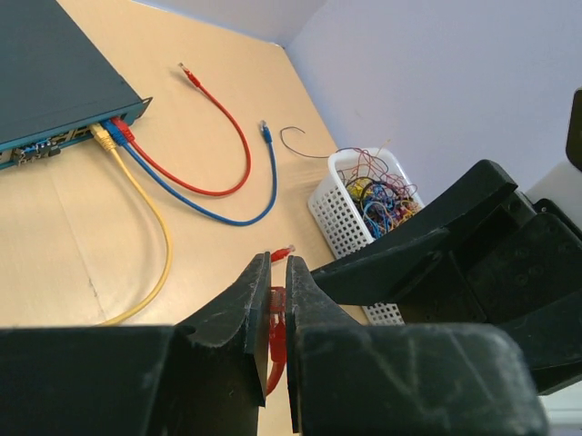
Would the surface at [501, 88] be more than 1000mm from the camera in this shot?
No.
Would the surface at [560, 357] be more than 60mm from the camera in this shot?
Yes.
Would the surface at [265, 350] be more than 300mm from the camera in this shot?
No.
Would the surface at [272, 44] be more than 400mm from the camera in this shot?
Yes.
